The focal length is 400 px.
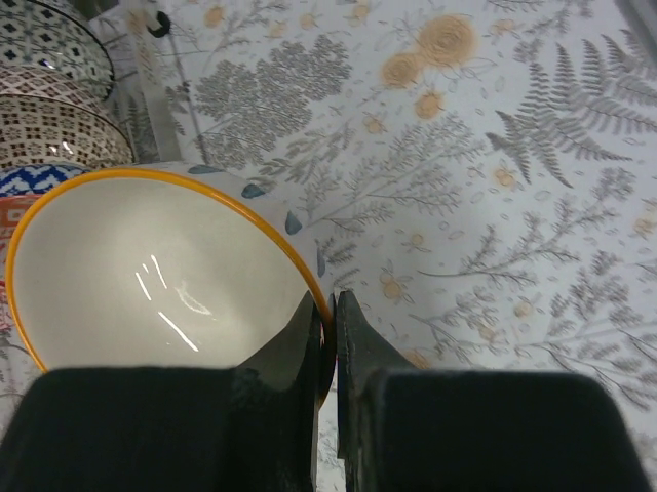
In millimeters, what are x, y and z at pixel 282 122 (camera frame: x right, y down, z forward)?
(-42, -110, 343)

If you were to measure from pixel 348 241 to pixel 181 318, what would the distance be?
0.171 m

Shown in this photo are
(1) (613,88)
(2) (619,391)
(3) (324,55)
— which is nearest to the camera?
(2) (619,391)

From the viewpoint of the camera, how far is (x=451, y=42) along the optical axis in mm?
320

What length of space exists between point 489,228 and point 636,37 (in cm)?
17.6

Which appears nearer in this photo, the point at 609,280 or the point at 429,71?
the point at 609,280

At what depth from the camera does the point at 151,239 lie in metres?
0.151

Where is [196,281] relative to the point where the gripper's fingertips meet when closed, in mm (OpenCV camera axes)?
(-54, -6, 13)

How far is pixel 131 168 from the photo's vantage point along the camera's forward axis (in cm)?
11.1

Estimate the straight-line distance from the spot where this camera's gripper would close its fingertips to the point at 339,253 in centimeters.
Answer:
16.7

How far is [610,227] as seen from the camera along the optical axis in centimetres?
27.7

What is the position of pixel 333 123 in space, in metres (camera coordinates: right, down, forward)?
(0.001, -0.105, 0.332)

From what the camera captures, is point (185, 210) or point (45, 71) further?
point (45, 71)

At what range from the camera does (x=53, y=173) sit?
0.802 feet

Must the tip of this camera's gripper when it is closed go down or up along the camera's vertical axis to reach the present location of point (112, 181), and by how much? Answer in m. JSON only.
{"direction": "up", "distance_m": 0.039}

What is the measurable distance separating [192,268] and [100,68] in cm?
24.5

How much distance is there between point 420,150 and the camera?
12.33 inches

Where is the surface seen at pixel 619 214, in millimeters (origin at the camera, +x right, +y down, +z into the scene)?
(200, -25, 276)

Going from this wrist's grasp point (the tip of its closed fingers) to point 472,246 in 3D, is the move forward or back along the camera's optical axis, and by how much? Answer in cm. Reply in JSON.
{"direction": "forward", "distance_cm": 14.5}

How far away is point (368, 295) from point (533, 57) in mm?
222

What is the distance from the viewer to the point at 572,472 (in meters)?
0.029

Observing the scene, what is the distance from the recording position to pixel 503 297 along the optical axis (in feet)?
0.935

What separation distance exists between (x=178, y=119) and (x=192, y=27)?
9.3 cm

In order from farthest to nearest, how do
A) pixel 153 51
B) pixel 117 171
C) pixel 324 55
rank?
pixel 153 51
pixel 324 55
pixel 117 171

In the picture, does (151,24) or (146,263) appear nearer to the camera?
(146,263)

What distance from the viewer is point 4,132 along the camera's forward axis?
24.8cm

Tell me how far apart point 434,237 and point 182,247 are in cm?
19.9
